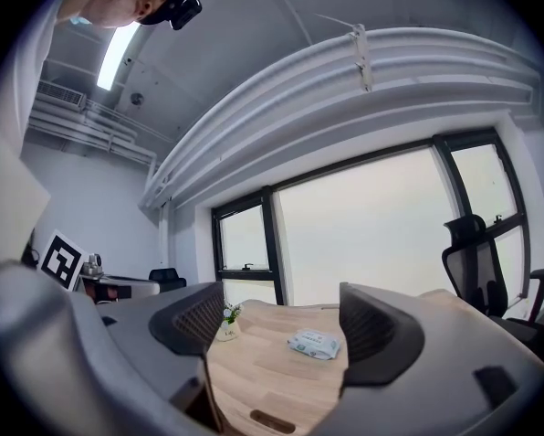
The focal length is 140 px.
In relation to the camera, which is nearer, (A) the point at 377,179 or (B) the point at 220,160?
(A) the point at 377,179

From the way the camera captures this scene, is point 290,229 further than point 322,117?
Yes

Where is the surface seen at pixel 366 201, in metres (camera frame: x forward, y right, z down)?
(0.972, 0.758, -0.133)

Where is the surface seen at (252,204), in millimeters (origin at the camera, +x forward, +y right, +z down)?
(1475, -211, -147)

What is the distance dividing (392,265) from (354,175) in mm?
784

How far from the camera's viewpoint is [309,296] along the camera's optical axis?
1.121 m

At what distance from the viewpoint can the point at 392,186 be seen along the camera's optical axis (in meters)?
0.868

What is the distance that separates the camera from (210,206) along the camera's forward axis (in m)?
1.711

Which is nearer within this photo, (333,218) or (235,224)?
(333,218)

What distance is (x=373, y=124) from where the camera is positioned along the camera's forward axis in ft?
2.229

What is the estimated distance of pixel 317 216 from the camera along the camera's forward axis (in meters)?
1.178

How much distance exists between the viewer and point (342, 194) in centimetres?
107.9

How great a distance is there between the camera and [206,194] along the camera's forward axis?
150.9 cm

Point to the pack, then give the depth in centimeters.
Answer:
(314, 344), 37.7 centimeters

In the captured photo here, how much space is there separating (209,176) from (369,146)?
5.080 feet

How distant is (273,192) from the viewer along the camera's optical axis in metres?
1.395

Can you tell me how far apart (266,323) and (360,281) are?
2.556 ft

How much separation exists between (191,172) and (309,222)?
4.110 feet
